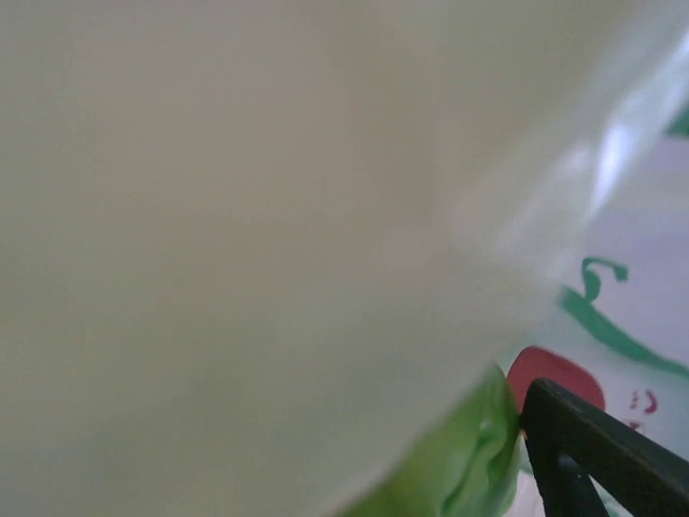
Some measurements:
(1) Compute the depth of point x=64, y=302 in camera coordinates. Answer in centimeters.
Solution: 15.5 cm
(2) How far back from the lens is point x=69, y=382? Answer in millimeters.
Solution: 156 mm
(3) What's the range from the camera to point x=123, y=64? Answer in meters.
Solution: 0.191 m
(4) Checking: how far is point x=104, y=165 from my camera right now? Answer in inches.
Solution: 6.9 in
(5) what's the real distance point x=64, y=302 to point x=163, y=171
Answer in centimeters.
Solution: 6.9 cm
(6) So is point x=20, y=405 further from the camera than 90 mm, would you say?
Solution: yes
